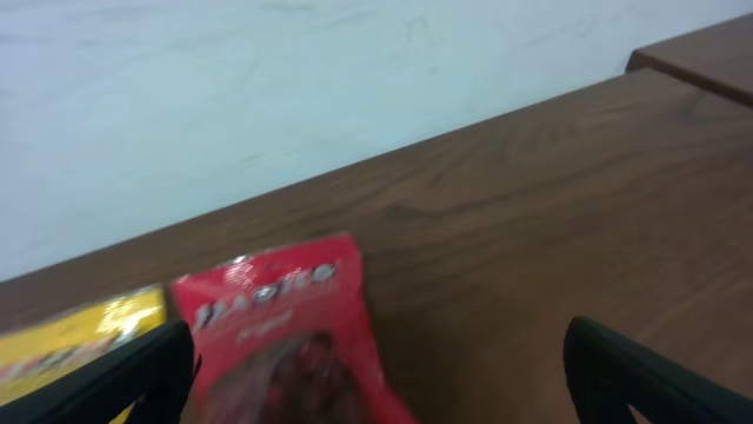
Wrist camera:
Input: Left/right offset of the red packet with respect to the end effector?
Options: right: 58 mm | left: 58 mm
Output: left: 58 mm
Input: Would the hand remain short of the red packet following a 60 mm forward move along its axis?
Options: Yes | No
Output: Yes
